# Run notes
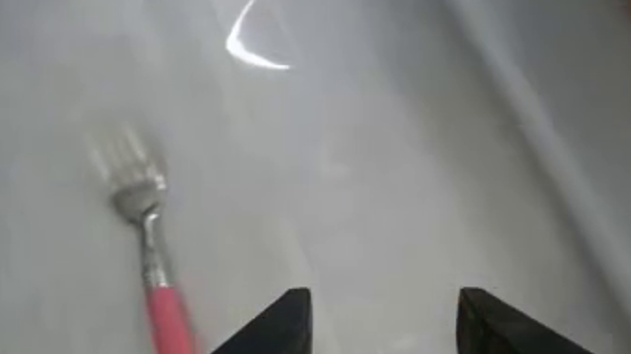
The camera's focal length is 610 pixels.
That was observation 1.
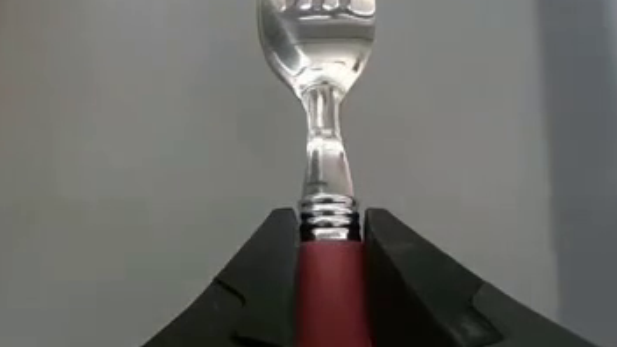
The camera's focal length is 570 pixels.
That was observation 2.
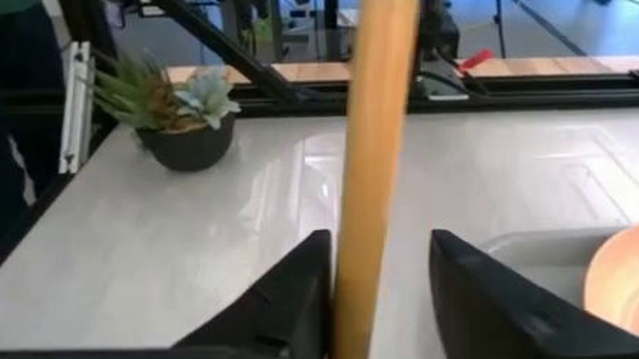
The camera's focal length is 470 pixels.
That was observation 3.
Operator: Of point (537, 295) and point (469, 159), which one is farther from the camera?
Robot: point (469, 159)
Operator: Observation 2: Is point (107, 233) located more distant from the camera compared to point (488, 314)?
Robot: yep
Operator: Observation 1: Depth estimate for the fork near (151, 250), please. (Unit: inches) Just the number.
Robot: 10.8
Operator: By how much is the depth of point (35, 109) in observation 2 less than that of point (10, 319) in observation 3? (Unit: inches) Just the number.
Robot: 6.9
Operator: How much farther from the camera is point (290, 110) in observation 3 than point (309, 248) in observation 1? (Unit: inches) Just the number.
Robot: 13.4
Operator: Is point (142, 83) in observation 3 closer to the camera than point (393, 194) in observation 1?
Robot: nope
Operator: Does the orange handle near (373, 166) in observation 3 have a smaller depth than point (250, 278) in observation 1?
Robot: yep
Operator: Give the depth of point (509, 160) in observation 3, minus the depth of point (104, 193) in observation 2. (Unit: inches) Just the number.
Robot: 12.1
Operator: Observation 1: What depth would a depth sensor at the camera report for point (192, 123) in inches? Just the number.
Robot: 11.5
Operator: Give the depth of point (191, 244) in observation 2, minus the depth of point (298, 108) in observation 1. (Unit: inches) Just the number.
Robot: -4.3
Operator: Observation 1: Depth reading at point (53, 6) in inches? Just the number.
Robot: 13.3
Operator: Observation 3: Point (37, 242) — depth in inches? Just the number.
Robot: 16.7
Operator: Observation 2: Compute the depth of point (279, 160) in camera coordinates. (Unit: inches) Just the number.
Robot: 6.9
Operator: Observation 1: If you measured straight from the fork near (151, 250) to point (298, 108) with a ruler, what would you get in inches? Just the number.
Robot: 3.6
